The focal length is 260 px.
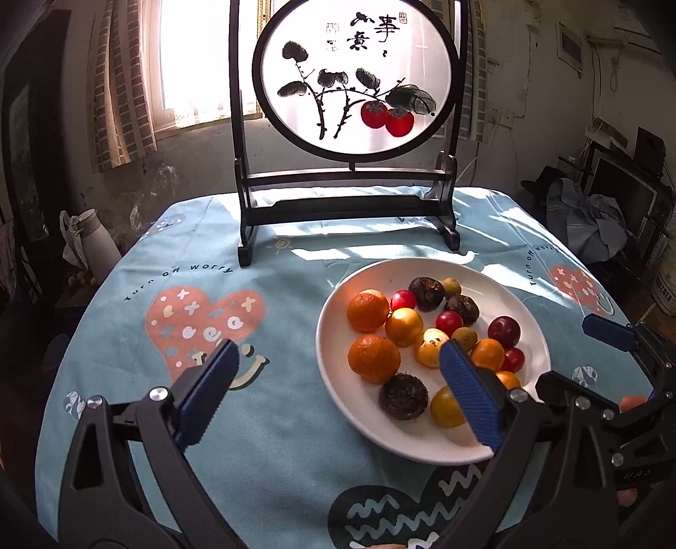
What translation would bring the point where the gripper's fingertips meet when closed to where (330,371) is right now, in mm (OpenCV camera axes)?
(-6, 52, 75)

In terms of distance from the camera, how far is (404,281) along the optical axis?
0.327 meters

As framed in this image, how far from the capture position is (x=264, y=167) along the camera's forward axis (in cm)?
93.9

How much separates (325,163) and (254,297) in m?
0.794

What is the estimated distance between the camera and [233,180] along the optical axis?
94.3 cm

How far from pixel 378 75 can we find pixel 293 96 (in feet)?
0.422

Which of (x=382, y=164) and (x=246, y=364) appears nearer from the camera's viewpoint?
(x=246, y=364)

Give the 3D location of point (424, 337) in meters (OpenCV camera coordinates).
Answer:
(0.082, 0.066, 0.231)

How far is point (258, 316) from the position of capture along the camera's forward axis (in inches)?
11.24

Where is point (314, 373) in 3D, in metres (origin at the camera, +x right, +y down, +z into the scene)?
(-0.023, 0.103, 0.236)

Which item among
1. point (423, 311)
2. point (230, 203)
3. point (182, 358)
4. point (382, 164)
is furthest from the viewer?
point (382, 164)

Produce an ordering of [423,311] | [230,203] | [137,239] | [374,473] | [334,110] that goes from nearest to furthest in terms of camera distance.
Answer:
1. [374,473]
2. [423,311]
3. [334,110]
4. [230,203]
5. [137,239]

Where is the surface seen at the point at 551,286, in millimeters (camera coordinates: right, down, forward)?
(341, 30, 309)

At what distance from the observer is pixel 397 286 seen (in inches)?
12.75

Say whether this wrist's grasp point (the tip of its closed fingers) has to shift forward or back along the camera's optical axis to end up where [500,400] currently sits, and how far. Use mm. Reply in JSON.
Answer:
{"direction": "back", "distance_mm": 64}

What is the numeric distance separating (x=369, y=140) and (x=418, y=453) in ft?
1.267

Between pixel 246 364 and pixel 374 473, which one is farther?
pixel 246 364

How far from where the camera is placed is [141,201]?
781 millimetres

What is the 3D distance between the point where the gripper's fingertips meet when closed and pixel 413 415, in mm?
118

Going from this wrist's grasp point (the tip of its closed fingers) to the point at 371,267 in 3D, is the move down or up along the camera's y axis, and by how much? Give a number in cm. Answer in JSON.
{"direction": "up", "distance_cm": 3.5}

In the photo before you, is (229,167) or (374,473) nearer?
(374,473)

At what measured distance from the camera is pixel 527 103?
0.814 m

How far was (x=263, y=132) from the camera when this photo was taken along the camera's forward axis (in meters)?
0.860

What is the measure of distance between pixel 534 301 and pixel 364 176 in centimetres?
32.1

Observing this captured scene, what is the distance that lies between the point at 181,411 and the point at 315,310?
0.784 feet

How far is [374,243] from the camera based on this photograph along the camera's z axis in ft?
1.348

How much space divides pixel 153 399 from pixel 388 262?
0.298 meters
